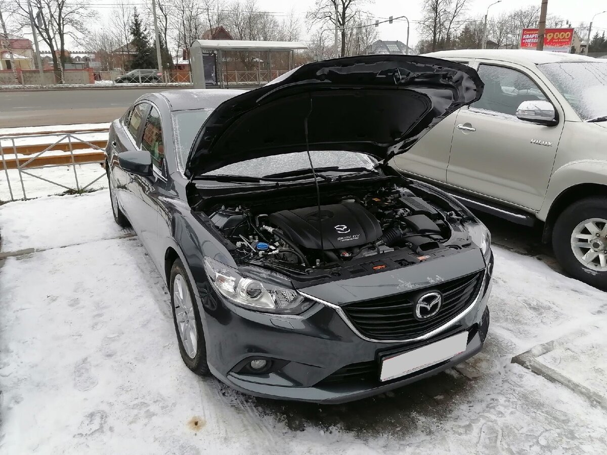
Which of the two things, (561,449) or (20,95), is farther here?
(20,95)

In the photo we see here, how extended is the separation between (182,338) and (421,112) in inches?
84.3

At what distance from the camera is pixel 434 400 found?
7.95 ft

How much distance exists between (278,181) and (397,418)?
1627mm

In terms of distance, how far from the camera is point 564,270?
3875 millimetres

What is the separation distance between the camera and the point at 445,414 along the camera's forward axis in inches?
91.4

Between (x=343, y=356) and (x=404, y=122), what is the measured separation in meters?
1.81

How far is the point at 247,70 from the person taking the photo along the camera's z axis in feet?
88.7

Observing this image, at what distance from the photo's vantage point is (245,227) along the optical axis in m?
2.62

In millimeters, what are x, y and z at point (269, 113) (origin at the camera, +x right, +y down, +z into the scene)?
(-191, -648, 2480)

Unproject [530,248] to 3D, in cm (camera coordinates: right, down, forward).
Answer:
(234, 22, 448)

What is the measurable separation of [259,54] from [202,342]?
25536mm

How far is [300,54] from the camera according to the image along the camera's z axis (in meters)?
34.0

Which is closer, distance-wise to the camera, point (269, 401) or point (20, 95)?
point (269, 401)

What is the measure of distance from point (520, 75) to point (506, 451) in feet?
11.5

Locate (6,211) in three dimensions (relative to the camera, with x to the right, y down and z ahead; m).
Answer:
(-3.86, -0.21, 5.68)

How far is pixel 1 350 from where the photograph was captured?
286cm

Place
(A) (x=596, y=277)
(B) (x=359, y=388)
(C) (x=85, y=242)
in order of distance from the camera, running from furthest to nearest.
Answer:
(C) (x=85, y=242)
(A) (x=596, y=277)
(B) (x=359, y=388)

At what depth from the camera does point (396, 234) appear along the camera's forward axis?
105 inches

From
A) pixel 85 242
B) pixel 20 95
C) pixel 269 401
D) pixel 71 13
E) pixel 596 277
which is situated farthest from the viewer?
pixel 71 13

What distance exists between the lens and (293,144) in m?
2.97

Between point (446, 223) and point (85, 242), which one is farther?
point (85, 242)

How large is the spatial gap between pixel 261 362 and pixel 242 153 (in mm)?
1360
